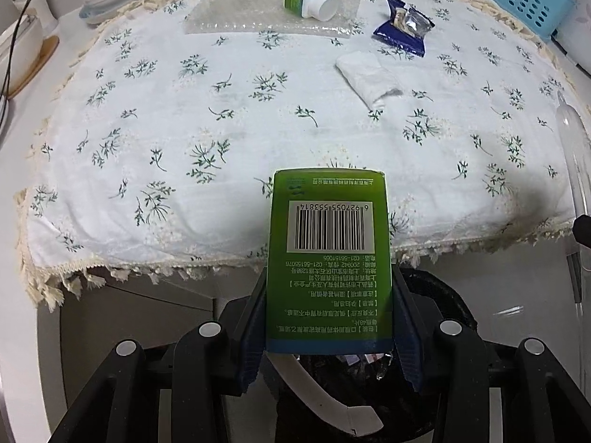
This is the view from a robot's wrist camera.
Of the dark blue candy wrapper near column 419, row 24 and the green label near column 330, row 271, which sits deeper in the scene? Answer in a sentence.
Of the dark blue candy wrapper near column 419, row 24 and the green label near column 330, row 271, the more distant from the viewpoint is the dark blue candy wrapper.
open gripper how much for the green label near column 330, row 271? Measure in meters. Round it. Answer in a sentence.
A gripper closing on the green label near column 330, row 271 needs an opening of about 0.05m.
